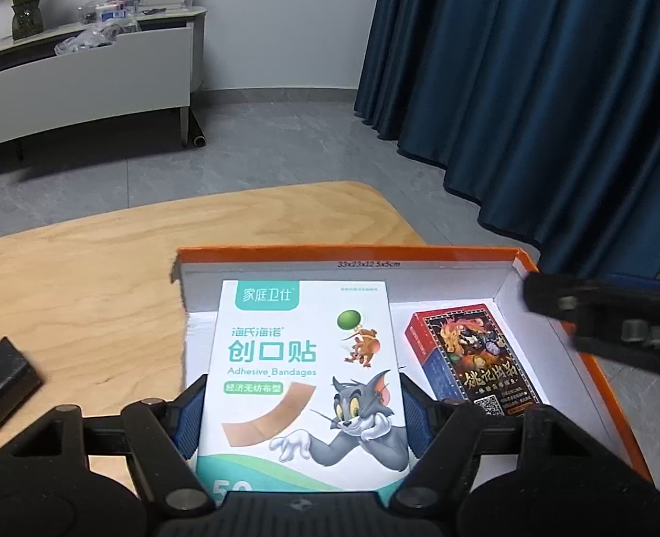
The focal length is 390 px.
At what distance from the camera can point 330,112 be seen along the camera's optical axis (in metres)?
1.604

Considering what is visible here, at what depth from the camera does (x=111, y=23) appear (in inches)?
31.31

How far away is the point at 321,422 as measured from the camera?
0.119m

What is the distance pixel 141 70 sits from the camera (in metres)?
0.857

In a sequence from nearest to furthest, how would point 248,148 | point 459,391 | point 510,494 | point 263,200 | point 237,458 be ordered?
point 510,494
point 237,458
point 459,391
point 263,200
point 248,148

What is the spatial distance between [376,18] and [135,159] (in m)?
1.060

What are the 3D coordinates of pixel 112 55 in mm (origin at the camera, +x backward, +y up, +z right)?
(-785, 561, -545)

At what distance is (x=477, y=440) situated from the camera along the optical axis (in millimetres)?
81

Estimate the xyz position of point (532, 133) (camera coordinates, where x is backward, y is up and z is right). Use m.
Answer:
(-0.908, 0.366, 0.546)

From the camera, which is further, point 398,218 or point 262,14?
point 262,14

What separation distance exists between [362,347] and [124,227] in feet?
0.766

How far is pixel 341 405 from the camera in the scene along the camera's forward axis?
0.124 metres

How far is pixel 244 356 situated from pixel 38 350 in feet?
0.520

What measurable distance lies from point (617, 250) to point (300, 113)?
49.95 inches

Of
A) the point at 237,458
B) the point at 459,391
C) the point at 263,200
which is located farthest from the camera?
the point at 263,200

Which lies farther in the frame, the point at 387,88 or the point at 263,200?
the point at 387,88

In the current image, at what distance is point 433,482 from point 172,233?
0.271 meters

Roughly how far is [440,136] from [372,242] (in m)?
1.139

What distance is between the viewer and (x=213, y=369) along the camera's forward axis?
0.131 meters

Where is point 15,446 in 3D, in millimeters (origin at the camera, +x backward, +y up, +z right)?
(-59, -38, -69)

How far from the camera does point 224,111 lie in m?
1.446

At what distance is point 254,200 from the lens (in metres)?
0.335

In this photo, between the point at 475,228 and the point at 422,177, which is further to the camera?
the point at 422,177
